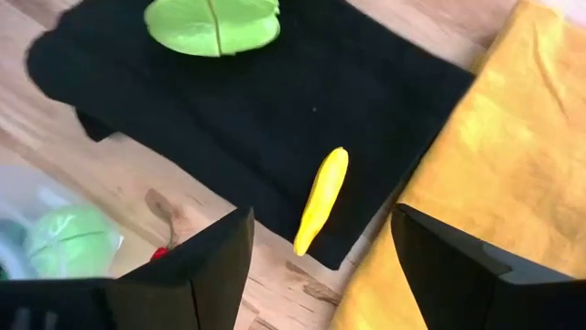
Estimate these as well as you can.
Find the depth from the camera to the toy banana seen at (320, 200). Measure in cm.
16.8 cm
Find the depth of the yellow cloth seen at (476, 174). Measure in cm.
16.8 cm
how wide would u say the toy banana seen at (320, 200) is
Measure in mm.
15 mm
